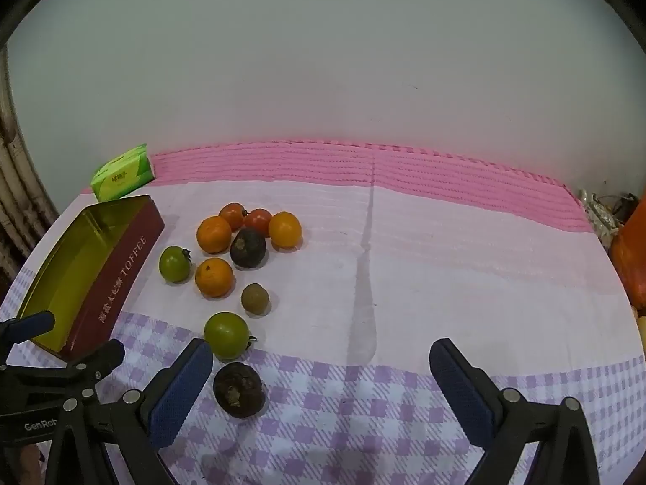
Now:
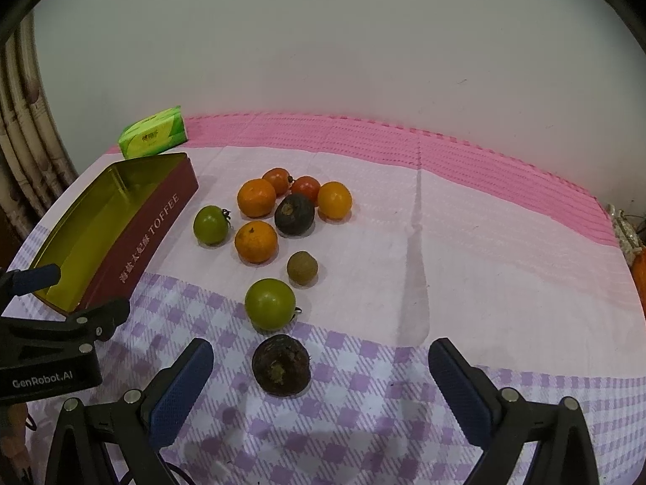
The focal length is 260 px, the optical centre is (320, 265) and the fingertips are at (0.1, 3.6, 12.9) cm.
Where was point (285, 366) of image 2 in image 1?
[240, 390]
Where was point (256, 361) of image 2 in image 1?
[216, 387]
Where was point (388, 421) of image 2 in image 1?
[342, 436]
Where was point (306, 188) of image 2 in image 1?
[258, 220]
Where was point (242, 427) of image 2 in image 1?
[211, 446]
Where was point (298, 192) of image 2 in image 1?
[251, 225]
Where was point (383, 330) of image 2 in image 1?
[333, 351]
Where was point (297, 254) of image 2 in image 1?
[249, 286]
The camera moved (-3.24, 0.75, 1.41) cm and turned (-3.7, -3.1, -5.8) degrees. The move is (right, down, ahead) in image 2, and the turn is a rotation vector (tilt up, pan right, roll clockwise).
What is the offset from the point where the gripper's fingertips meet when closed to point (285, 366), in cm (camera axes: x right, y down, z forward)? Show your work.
Same point in image 1: (240, 390)
Lens distortion: too large to triangulate
Estimated depth ≈ 14.7 cm
Right of the camera ≈ -2.1 cm
Down from the camera ≈ 6.1 cm
From the fingertips = (right, down, depth) - fingertips = (-2.1, 6.1, 14.7) - (0.1, 3.6, 12.9) = (-2.2, 2.5, 1.8) cm
Is that point where the fingertips would close? no
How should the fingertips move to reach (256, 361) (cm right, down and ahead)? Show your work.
Same point in image 1: (216, 387)
Lens distortion: too large to triangulate
Estimated depth ≈ 15.3 cm
Right of the camera ≈ -4.1 cm
Down from the camera ≈ 6.1 cm
From the fingertips = (right, down, depth) - fingertips = (-4.1, 6.1, 15.3) - (0.1, 3.6, 12.9) = (-4.2, 2.5, 2.4) cm
Is that point where the fingertips would close? no
